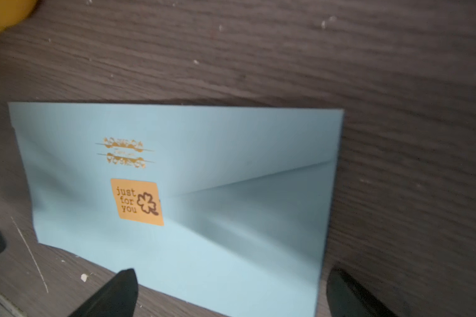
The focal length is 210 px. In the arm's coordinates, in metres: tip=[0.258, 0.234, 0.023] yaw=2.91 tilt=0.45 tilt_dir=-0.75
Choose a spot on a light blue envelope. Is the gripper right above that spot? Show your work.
Light blue envelope: at (239, 166)
Spot straight below the gripper: (250, 258)
Gap right in the picture ≈ -0.006 m
Gap up in the picture ≈ 0.045 m
Picture right, in the arm's axes = (cos(yaw), sin(yaw)) = (cos(2.91), sin(2.91)) = (-0.973, 0.230)
Picture up, in the arm's axes = (-sin(yaw), cos(yaw)) = (-0.230, -0.973)
Move = gap right × picture right + gap up × picture up = -0.006 × (-0.973, 0.230) + 0.045 × (-0.230, -0.973) = (-0.005, -0.045) m
Target = tip + move = (0.258, 0.234) + (-0.005, -0.045) = (0.253, 0.189) m
Length of the move = √((-0.005)² + (-0.045)²) = 0.045 m
Lined up (within 0.02 m)? 0.045 ≥ 0.02, so no
